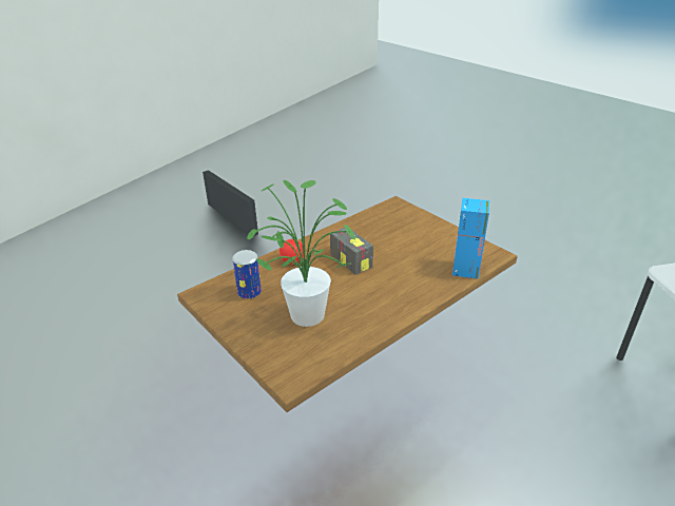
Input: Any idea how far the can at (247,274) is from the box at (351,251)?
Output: 0.30 m
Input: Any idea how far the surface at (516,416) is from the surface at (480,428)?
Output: 0.15 m
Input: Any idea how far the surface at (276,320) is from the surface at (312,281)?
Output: 0.15 m
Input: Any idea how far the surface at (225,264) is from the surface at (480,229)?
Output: 1.75 m
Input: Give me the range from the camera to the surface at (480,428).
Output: 1.99 m
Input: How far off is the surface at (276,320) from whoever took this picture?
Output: 1.39 m
